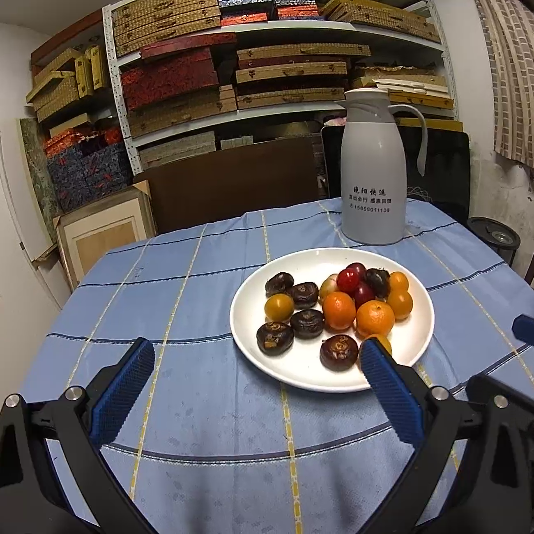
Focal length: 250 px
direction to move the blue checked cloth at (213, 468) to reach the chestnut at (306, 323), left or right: right
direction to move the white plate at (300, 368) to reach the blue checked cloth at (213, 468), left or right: left
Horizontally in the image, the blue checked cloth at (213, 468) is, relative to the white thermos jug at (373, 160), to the left.
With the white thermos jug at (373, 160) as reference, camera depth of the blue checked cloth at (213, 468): closer.
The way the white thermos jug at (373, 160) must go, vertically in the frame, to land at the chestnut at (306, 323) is down.
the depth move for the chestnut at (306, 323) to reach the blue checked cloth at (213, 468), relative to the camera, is closer
